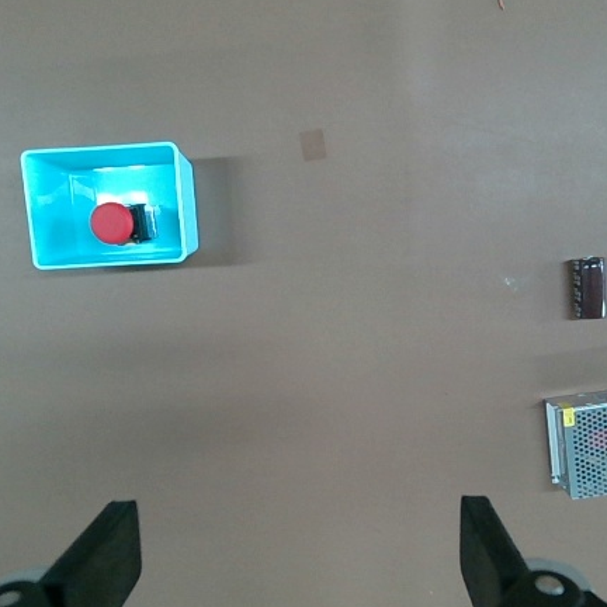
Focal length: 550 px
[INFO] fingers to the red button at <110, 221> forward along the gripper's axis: 33.9 cm
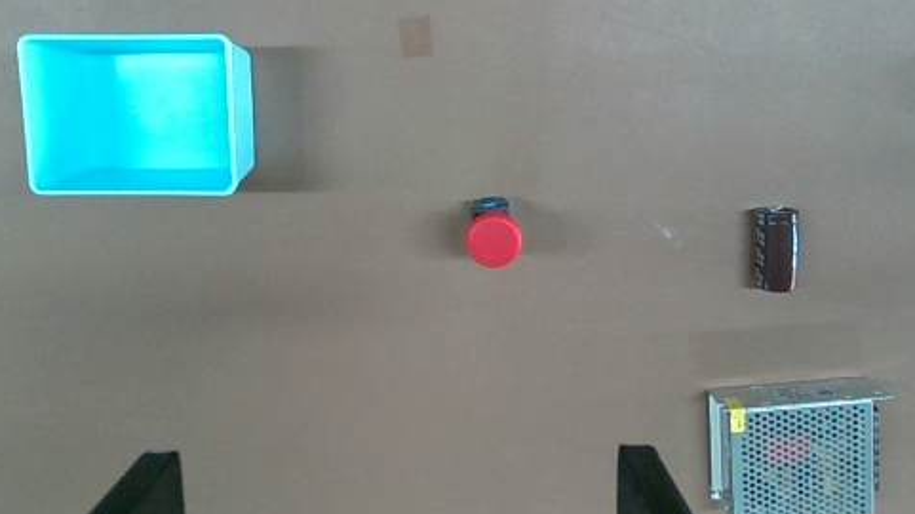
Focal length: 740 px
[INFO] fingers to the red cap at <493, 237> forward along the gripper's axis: 33.8 cm
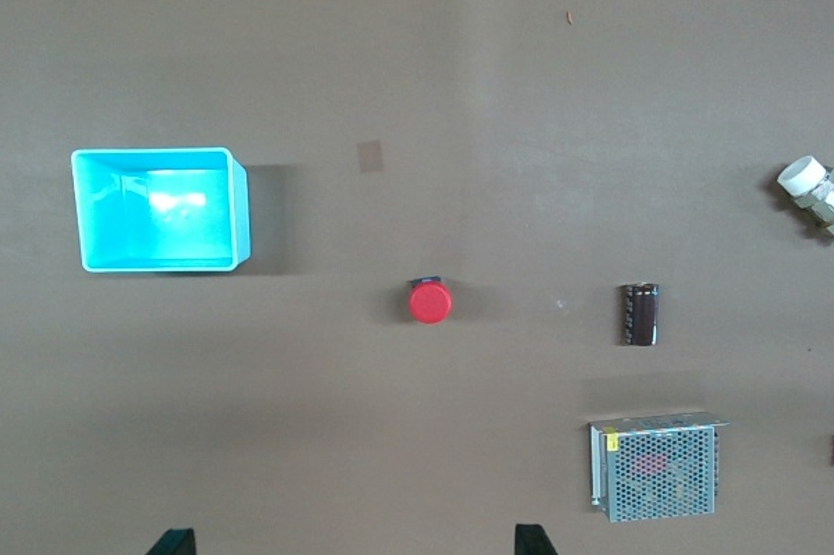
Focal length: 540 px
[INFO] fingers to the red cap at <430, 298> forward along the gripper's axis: 33.1 cm
